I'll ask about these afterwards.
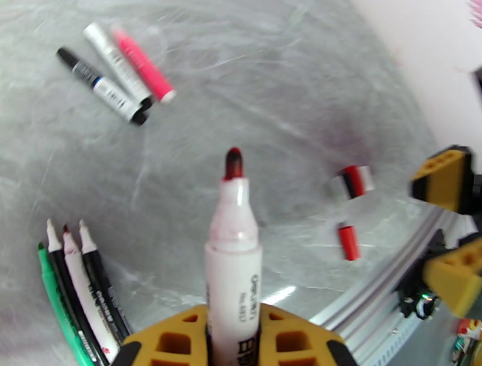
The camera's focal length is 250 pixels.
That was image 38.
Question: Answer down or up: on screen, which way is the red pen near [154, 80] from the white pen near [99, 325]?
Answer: up

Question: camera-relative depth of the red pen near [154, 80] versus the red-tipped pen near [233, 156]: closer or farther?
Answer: farther

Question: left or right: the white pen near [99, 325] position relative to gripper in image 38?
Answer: left

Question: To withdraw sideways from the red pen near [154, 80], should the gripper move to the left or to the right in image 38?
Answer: right

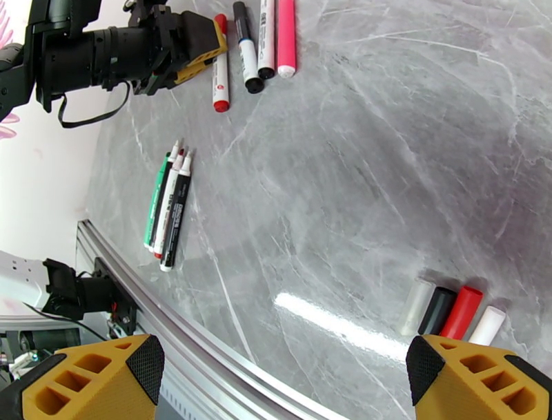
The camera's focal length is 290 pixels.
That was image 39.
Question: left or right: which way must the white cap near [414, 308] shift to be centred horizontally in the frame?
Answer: left

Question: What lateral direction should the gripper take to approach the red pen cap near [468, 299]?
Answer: right

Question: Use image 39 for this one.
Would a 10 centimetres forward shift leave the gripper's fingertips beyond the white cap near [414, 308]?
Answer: yes

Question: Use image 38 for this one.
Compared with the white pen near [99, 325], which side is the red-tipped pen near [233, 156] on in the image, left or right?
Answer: right

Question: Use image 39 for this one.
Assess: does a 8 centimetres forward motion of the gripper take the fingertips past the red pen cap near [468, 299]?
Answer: yes

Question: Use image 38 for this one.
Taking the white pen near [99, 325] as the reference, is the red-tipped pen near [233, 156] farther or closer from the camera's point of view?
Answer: closer

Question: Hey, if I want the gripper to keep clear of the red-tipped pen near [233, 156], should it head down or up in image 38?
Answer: down

